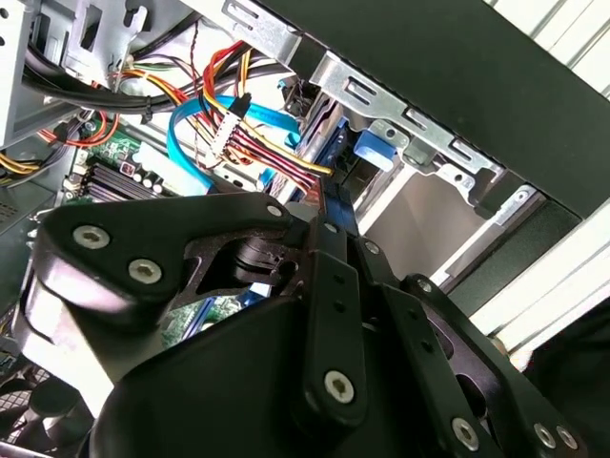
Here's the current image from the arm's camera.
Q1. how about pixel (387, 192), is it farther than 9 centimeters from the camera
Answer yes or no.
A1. yes

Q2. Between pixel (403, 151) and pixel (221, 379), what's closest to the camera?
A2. pixel (221, 379)

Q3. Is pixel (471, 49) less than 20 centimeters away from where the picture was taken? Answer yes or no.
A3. yes

